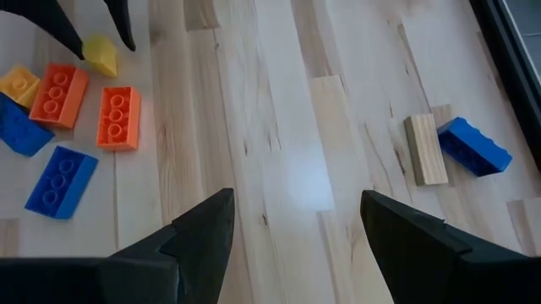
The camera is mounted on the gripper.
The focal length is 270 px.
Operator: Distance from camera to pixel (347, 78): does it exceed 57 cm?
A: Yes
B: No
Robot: B
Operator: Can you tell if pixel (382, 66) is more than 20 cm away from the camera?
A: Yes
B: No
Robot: A
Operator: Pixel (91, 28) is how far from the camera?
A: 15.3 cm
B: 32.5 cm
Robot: B
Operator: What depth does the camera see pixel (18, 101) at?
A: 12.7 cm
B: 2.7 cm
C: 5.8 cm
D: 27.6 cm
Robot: D
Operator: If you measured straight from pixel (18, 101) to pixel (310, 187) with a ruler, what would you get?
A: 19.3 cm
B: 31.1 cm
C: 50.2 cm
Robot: B
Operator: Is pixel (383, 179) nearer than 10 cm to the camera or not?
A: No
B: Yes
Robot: A
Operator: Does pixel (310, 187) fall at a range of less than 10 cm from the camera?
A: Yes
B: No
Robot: B
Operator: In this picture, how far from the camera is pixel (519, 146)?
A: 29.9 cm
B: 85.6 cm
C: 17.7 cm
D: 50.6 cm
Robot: A
